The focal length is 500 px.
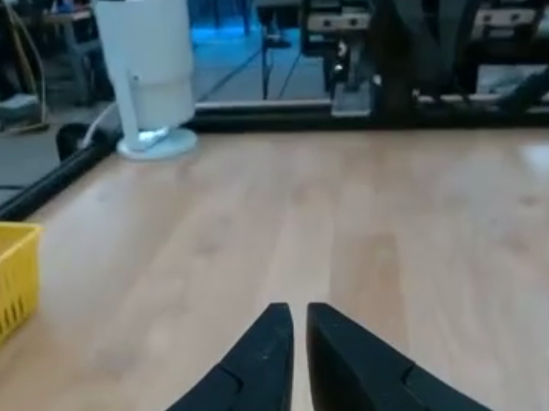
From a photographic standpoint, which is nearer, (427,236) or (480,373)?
(480,373)

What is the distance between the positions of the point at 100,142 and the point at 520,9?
0.475 metres

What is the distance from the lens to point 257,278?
35.5 centimetres

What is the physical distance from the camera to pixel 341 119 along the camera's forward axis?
0.658 meters

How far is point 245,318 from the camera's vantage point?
12.28 inches

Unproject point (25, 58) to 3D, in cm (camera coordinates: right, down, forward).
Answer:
(-198.5, -116.5, 388.6)

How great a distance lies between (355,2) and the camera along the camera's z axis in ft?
1.309

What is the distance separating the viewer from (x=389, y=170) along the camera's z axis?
0.529 meters

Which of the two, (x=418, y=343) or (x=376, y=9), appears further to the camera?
(x=376, y=9)

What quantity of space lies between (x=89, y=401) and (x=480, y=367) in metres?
0.209

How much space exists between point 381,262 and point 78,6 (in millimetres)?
4426

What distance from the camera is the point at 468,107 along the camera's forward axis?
64.3cm

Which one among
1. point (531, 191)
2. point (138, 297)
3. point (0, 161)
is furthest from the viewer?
point (0, 161)

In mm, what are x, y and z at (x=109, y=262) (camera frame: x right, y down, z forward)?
(-132, 45, 386)

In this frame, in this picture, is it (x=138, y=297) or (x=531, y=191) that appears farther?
(x=531, y=191)

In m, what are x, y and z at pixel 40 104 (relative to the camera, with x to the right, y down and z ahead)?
(-1.828, -0.785, 3.806)

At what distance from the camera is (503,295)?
322 mm

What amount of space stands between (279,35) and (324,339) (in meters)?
1.110

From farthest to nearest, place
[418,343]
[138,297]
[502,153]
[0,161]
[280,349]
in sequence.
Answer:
[0,161] → [502,153] → [138,297] → [418,343] → [280,349]

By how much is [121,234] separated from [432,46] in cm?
29.0

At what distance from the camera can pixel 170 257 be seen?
15.31 inches

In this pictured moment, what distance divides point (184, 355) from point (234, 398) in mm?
235

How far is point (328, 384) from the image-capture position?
8.5cm
